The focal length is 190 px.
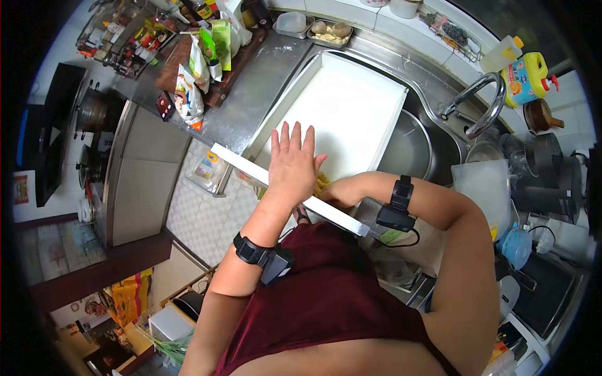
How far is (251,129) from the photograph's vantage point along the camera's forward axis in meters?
0.556

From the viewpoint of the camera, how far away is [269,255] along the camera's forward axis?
0.284m

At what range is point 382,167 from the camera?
0.687 meters

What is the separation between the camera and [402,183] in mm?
317

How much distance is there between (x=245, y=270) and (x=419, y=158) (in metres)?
0.639

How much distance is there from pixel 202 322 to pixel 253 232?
0.170 m

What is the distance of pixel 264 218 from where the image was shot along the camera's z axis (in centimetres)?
28.7

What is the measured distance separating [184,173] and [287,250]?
65.35 inches

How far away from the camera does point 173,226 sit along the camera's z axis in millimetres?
1600

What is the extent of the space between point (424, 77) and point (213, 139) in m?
0.729

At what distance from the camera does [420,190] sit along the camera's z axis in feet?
0.977

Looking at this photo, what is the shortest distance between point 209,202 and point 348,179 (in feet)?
4.677

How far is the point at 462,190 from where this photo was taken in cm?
38.1

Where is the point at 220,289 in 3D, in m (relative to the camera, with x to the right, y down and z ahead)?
(-0.144, 0.159, 0.266)

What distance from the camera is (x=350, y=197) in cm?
38.2

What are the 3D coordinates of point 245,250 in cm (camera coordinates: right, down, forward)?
(-9.6, 8.8, 27.9)

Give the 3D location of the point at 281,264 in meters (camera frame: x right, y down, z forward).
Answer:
(-0.039, 0.105, 0.271)
